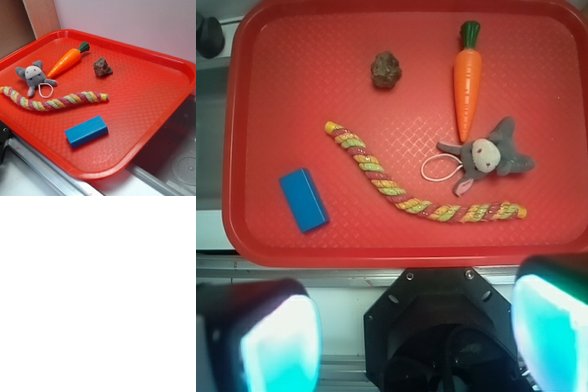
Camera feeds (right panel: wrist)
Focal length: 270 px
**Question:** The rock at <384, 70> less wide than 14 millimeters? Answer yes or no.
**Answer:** No

